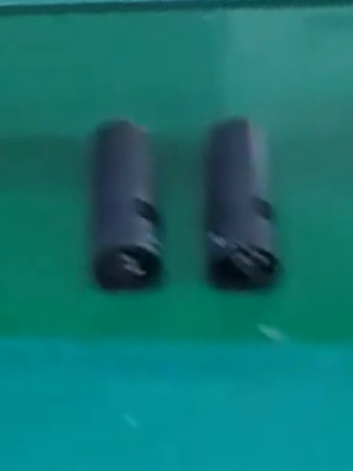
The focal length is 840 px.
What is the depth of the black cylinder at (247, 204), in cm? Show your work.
Opposite edges: (229, 120), (246, 290)
True size ≈ 14.3 cm
Apparent size = sqrt((246 - 229)^2 + (290 - 120)^2) = 171 px
Distance from the camera = focal length * true size / apparent size = 840 * 14.3 / 171 = 70.2 cm
